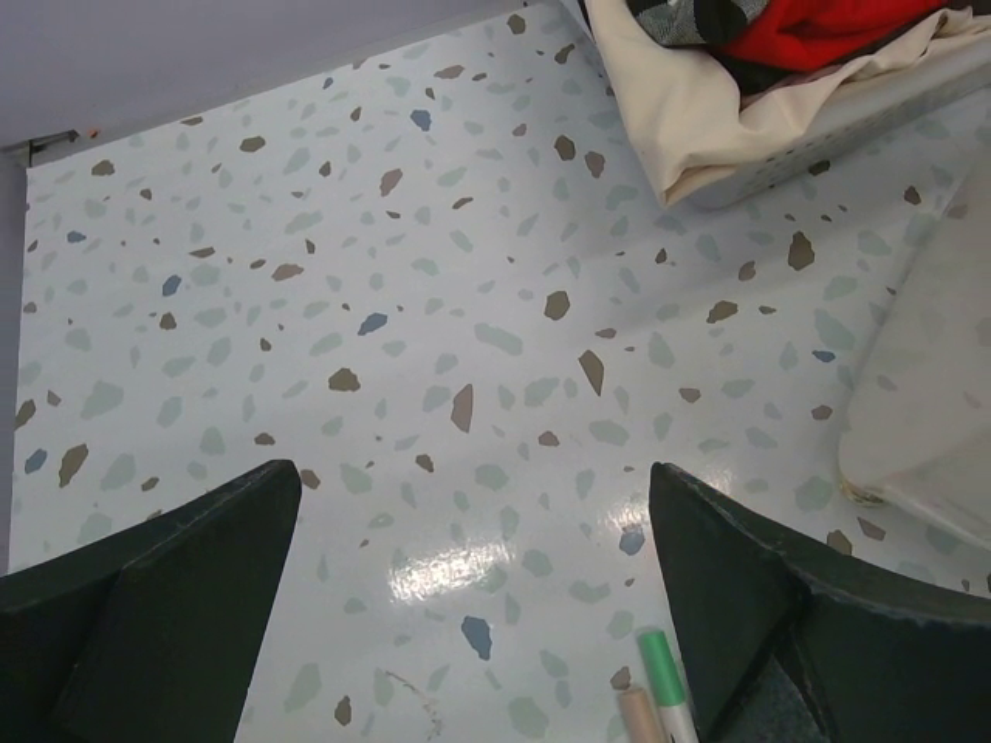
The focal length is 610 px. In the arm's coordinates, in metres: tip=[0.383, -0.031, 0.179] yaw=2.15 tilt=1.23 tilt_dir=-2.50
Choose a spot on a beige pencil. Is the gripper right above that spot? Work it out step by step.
Beige pencil: pixel (635, 700)
Going straight down, the gripper lands at: (541, 549)
Error right in the picture ≈ 0.041 m
Error up in the picture ≈ -0.067 m
Picture right, in the arm's axes = (cos(yaw), sin(yaw)) = (cos(2.15), sin(2.15)) = (-0.547, 0.837)
Picture up, in the arm's axes = (-sin(yaw), cos(yaw)) = (-0.837, -0.547)
Move = error right * picture right + error up * picture up = 0.041 * (-0.547, 0.837) + (-0.067) * (-0.837, -0.547) = (0.034, 0.071) m
Goal = tip + move = (0.383, -0.031) + (0.034, 0.071) = (0.417, 0.040) m
Length of the move = sqrt(0.034^2 + 0.071^2) = 0.079 m
Lined up (within 0.02 m)? 0.079 >= 0.02, so no
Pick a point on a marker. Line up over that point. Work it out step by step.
Marker: pixel (661, 672)
Going straight down, the gripper lands at: (541, 549)
Error right in the picture ≈ 0.053 m
Error up in the picture ≈ -0.056 m
Picture right, in the arm's axes = (cos(yaw), sin(yaw)) = (cos(2.15), sin(2.15)) = (-0.547, 0.837)
Picture up, in the arm's axes = (-sin(yaw), cos(yaw)) = (-0.837, -0.547)
Move = error right * picture right + error up * picture up = 0.053 * (-0.547, 0.837) + (-0.056) * (-0.837, -0.547) = (0.018, 0.075) m
Goal = tip + move = (0.383, -0.031) + (0.018, 0.075) = (0.401, 0.044) m
Length of the move = sqrt(0.018^2 + 0.075^2) = 0.077 m
Lined up before the move (within 0.02 m)? 0.077 >= 0.02, so no
